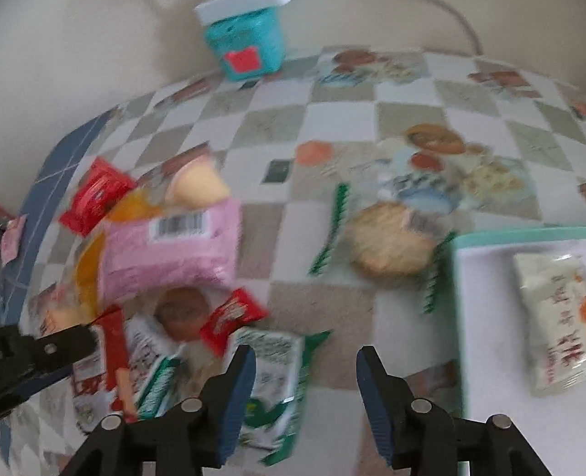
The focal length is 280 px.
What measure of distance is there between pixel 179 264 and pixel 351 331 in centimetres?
10.8

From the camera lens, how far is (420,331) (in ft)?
0.46

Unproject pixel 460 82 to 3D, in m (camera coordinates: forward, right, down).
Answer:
(0.237, 0.180, -0.182)

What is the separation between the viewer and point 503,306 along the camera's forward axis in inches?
5.05

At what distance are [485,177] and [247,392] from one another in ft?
0.70

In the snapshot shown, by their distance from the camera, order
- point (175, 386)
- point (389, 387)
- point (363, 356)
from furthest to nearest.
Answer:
point (175, 386) → point (363, 356) → point (389, 387)

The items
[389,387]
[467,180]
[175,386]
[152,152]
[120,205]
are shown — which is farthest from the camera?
[152,152]

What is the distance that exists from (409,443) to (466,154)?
212 millimetres

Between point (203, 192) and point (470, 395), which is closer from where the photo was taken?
point (470, 395)

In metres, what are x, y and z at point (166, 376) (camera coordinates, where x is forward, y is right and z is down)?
(0.142, -0.078, 0.081)

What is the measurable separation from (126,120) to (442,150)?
17.42 inches

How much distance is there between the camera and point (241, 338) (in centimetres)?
13.9

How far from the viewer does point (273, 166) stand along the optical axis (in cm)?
22.4

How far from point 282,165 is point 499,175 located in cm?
17.5

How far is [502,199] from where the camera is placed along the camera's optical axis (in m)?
0.16

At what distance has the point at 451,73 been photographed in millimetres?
246

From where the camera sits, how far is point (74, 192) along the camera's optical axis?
1.040 ft

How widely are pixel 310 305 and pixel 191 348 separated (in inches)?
3.33

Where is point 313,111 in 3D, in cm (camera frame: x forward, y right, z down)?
(25.0, 1.8, -12.3)

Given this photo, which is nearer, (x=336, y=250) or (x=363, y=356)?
(x=363, y=356)

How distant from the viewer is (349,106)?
243mm

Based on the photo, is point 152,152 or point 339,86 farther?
point 152,152

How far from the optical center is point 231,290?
17.6 cm
